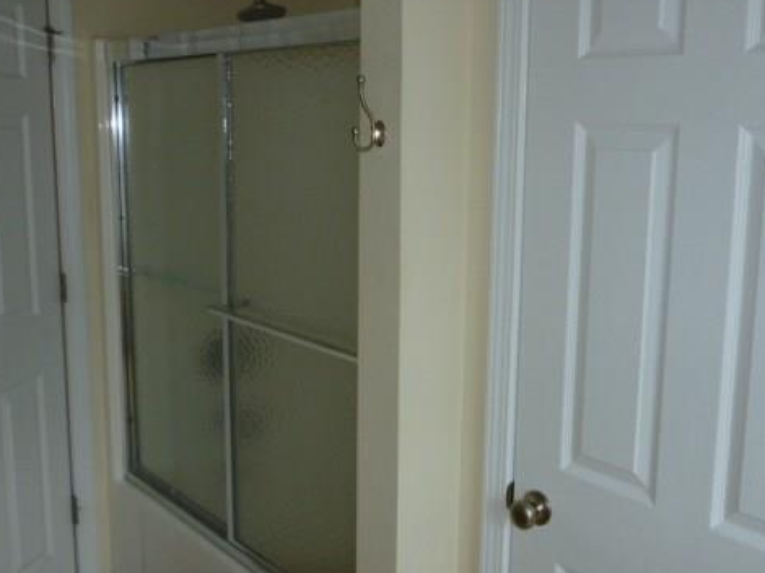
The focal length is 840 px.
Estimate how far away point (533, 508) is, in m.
1.518
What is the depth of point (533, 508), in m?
1.518
